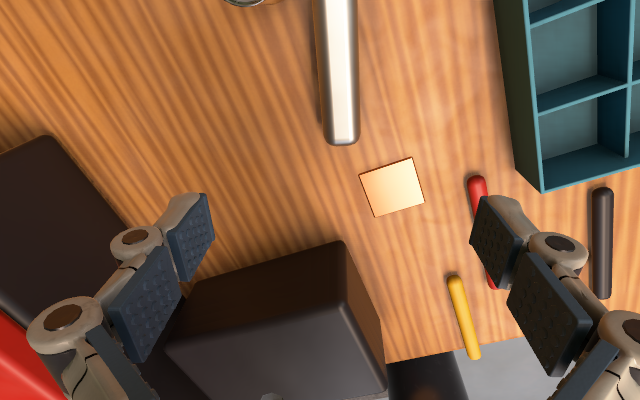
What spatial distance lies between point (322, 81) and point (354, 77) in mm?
23

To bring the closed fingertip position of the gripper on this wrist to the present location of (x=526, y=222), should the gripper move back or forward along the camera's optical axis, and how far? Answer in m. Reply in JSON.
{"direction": "back", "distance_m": 0.025}

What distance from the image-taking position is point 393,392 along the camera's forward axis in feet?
1.65

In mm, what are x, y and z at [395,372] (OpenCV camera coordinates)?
(115, 262, 520)

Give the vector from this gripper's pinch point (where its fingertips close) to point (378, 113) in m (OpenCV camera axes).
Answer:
(0.040, -0.078, 0.141)

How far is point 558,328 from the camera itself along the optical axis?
0.09 meters

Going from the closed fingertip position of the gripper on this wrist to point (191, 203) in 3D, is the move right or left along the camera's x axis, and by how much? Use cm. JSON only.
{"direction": "left", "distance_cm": 5.6}

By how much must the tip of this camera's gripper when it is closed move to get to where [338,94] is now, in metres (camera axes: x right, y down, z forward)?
(0.005, -0.082, 0.105)

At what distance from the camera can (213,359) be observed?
311 millimetres

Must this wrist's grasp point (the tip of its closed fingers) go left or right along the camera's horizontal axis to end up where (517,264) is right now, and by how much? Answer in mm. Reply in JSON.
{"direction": "right", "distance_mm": 56}

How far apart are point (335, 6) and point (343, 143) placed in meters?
0.09

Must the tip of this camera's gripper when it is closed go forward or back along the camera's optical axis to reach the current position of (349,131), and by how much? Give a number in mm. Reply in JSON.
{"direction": "forward", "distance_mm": 119}

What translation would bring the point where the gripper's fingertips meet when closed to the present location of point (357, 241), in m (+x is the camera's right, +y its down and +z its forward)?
(0.030, 0.036, 0.208)

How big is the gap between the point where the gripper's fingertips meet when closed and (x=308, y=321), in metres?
0.17

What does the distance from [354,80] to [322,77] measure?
0.075ft

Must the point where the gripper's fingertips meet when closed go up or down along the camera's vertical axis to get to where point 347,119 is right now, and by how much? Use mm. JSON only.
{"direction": "up", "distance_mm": 66}

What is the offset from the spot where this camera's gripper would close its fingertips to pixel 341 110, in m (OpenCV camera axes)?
(0.007, -0.072, 0.111)

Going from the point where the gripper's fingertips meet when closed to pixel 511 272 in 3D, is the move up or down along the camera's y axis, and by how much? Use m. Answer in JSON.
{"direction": "down", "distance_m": 0.017}

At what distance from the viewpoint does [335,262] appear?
0.31 m

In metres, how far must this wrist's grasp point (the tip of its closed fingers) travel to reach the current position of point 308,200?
0.19
